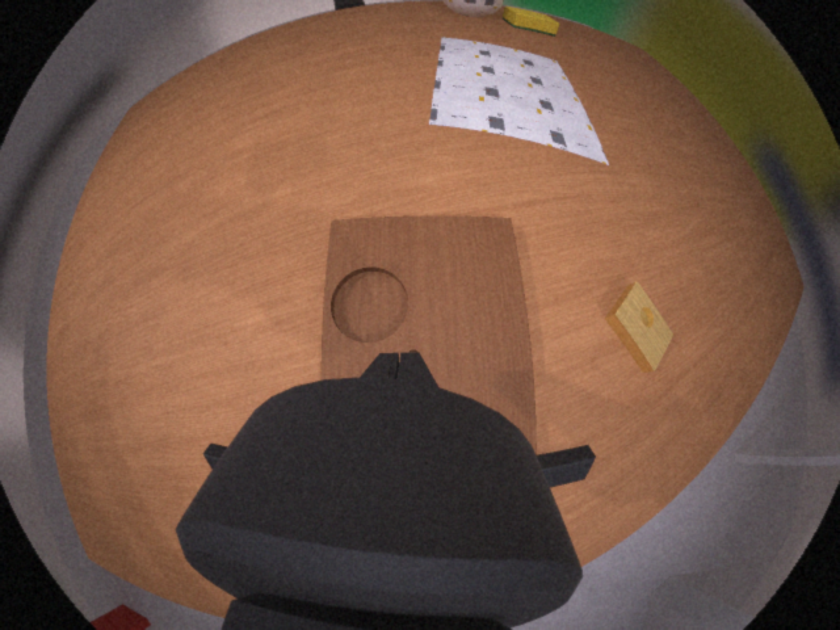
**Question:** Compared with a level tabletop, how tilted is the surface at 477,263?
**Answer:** 0 degrees

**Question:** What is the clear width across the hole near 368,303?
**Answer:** 0.05 m

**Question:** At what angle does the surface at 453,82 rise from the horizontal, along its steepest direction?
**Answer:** 0 degrees

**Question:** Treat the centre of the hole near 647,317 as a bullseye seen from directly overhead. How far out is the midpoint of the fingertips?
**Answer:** 0.20 m

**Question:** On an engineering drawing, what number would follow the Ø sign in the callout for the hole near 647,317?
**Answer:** 0.02 m

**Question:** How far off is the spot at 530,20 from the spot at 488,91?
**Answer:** 0.41 m

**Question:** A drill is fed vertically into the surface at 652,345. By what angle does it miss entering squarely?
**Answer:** 0 degrees

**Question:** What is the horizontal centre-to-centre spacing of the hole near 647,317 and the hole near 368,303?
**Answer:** 0.22 m

